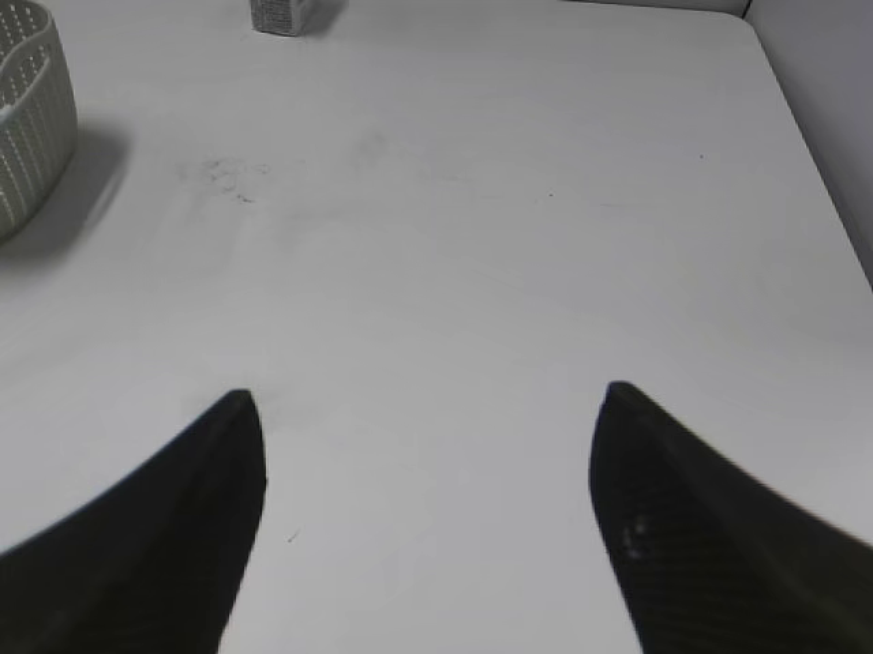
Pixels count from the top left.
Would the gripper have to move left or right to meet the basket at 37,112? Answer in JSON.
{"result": "left"}

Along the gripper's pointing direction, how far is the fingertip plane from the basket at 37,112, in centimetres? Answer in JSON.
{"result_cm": 30.4}

